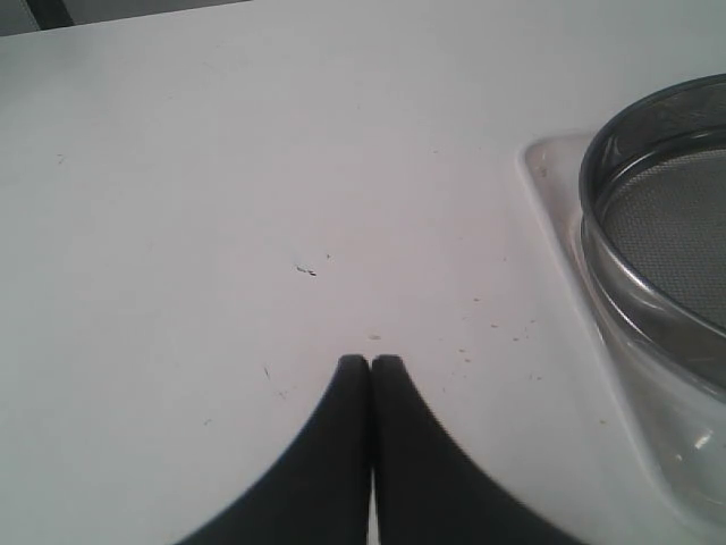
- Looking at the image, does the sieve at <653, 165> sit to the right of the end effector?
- Yep
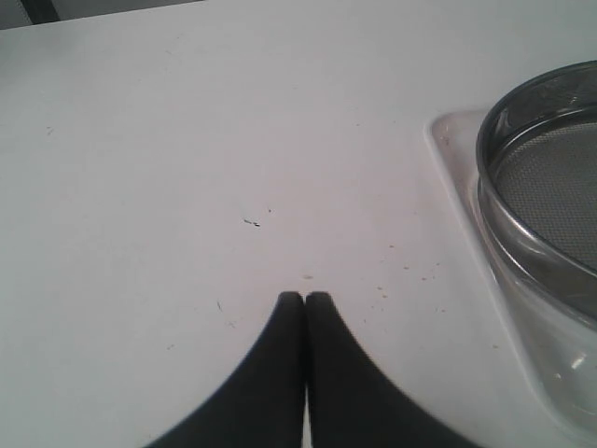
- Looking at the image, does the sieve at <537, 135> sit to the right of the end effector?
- Yep
